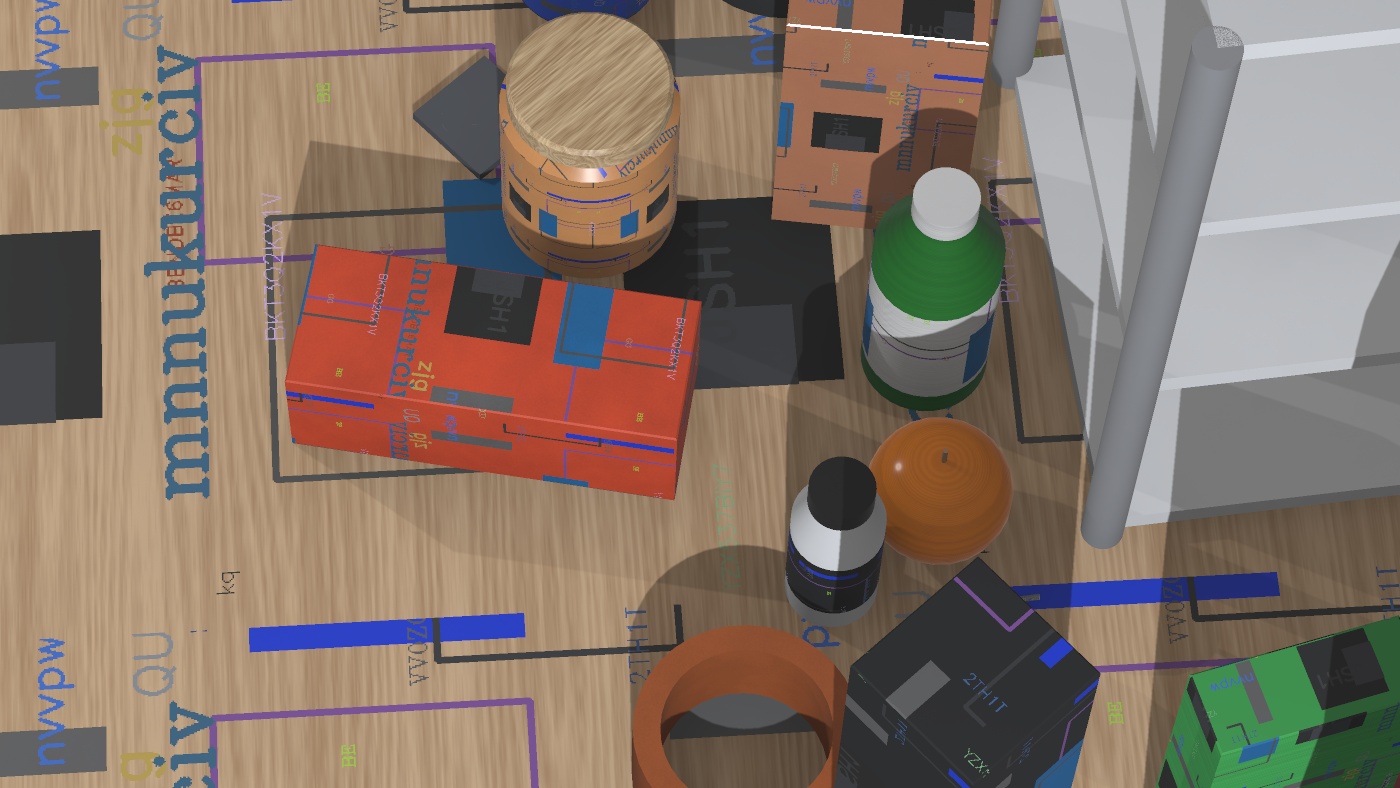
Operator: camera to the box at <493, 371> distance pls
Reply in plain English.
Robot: The depth at the box at <493, 371> is 2.04 m.
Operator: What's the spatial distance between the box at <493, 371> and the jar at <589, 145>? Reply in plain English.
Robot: The distance of the box at <493, 371> from the jar at <589, 145> is about 0.11 m.
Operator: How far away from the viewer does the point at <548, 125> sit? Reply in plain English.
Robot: Measured from the camera, the point at <548, 125> is 2.04 m away.
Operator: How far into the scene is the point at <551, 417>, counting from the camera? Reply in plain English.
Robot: Relative to the camera, the point at <551, 417> sits at a depth of 2.03 m.
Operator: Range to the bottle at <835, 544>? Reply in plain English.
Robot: The distance between the lens and the bottle at <835, 544> is 1.99 m.
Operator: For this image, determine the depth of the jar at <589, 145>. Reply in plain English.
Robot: From the viewpoint of this photo, the jar at <589, 145> is 2.03 m away.
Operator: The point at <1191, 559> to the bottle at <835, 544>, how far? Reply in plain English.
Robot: The real-world distance between the point at <1191, 559> and the bottle at <835, 544> is approximately 0.19 m.
